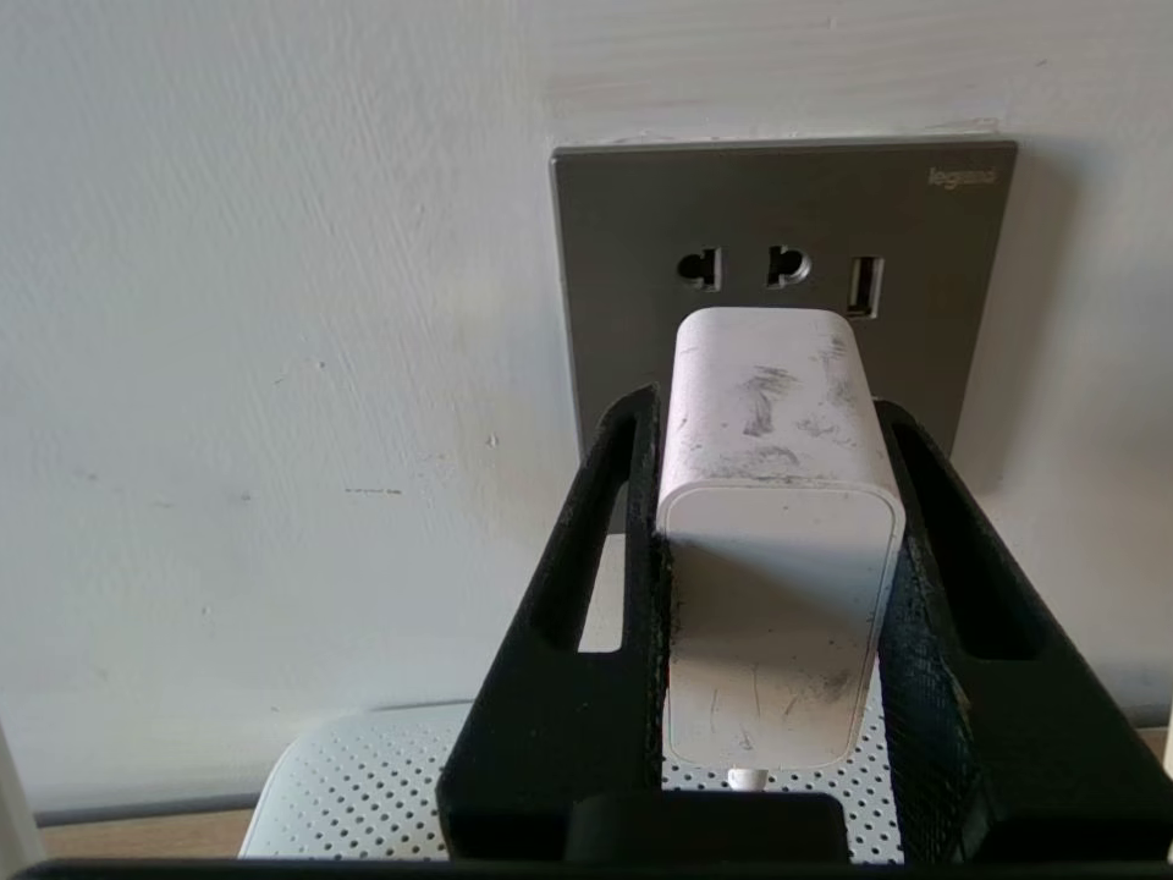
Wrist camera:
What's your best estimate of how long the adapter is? 69 millimeters
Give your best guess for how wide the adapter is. 28 millimeters
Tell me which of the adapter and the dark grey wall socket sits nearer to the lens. the adapter
